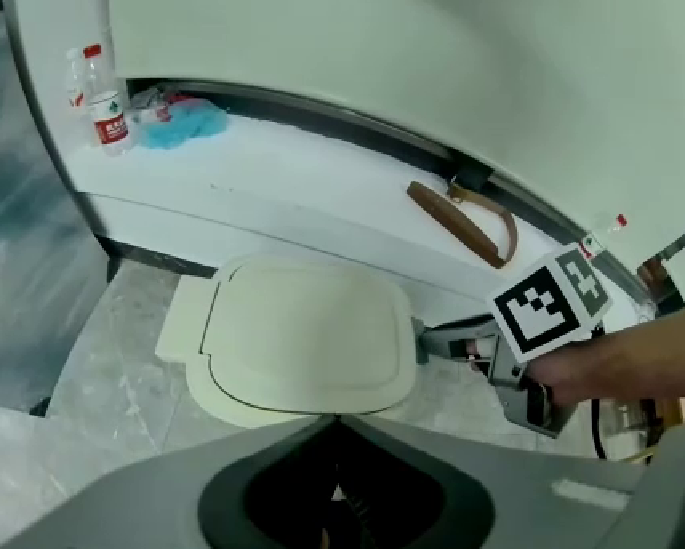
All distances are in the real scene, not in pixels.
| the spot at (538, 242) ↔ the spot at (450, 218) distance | 38.4cm |
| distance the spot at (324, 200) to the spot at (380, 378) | 32.1cm |
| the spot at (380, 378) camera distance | 24.7cm |
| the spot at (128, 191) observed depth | 41.4cm |
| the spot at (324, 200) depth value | 43.6cm |
